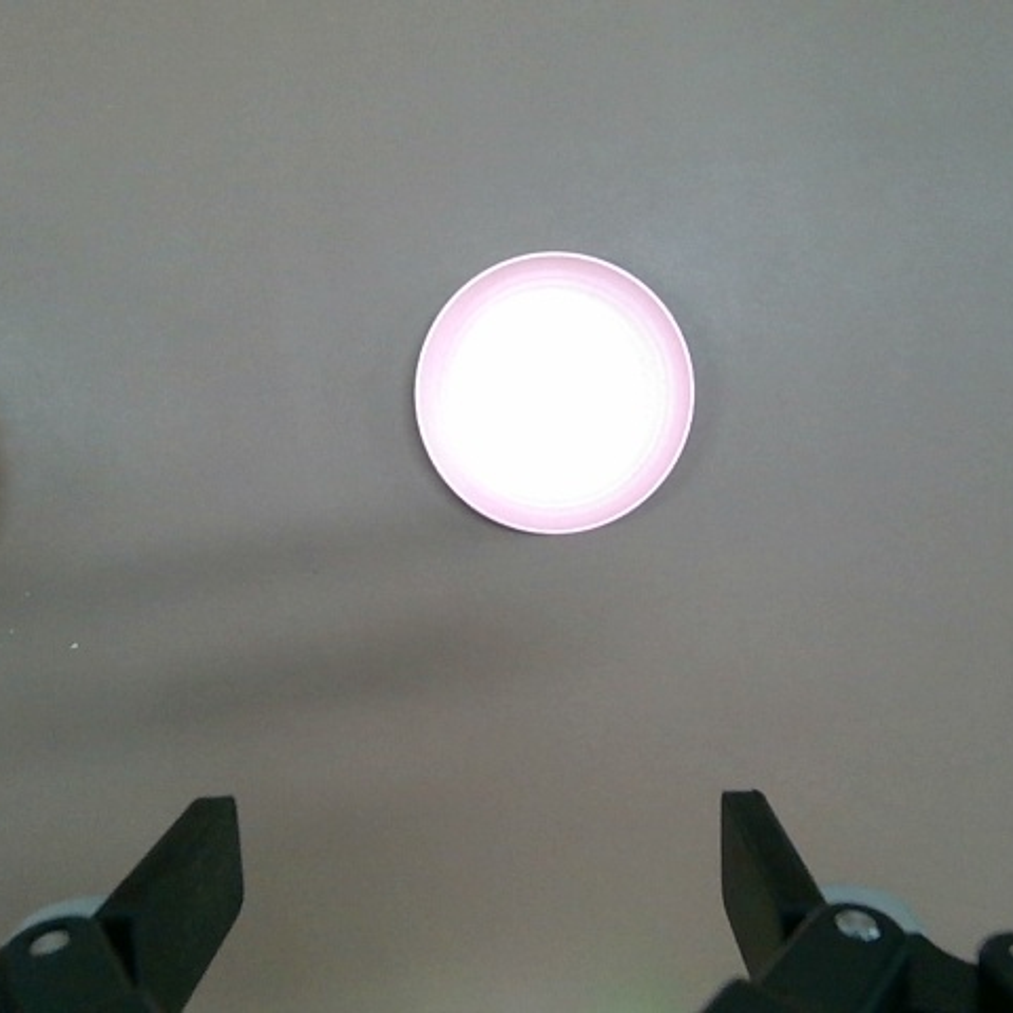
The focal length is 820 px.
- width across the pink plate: 19.5 cm.
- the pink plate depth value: 58.3 cm.
